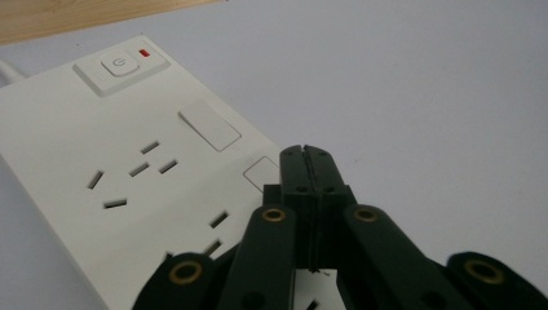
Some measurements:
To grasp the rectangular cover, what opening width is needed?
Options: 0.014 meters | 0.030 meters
0.014 meters

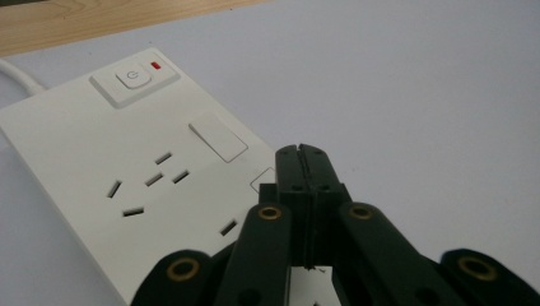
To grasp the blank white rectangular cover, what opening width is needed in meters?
0.014 meters

